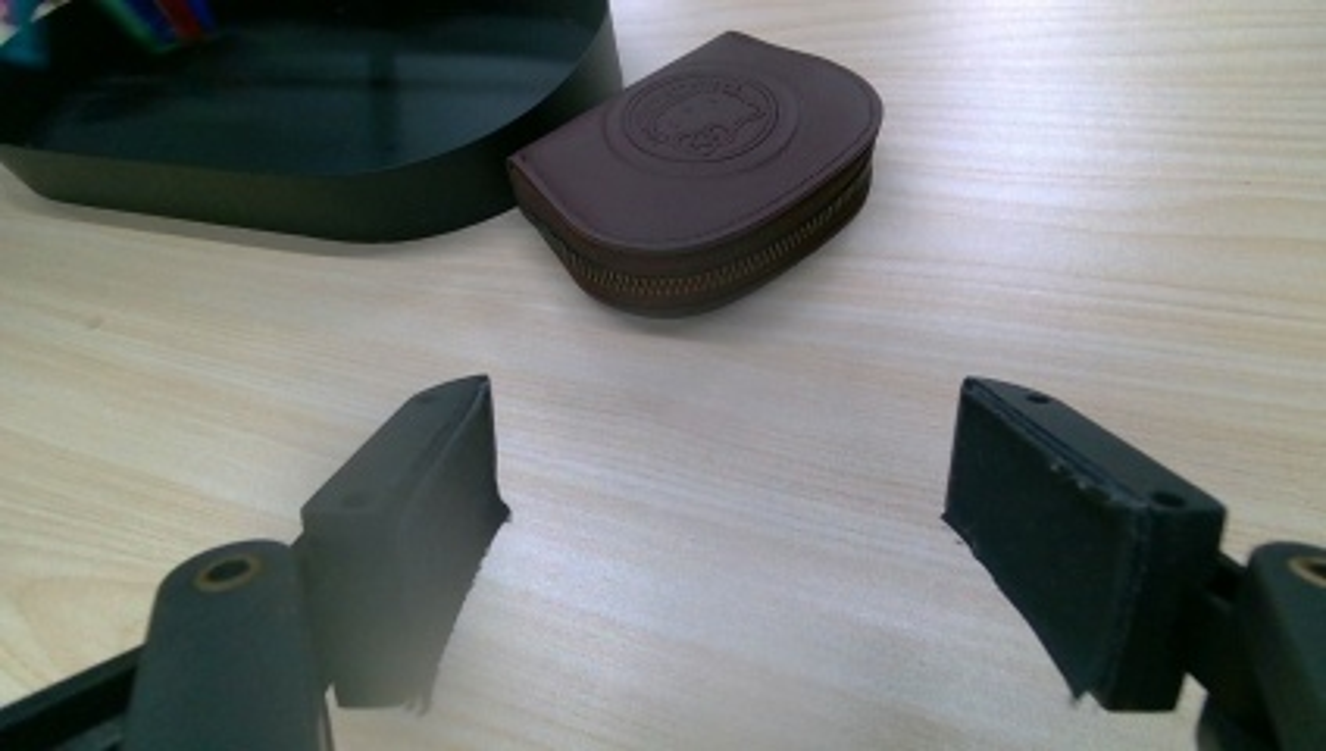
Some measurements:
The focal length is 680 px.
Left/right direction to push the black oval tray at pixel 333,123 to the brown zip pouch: right.
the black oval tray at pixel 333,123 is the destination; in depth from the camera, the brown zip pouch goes farther
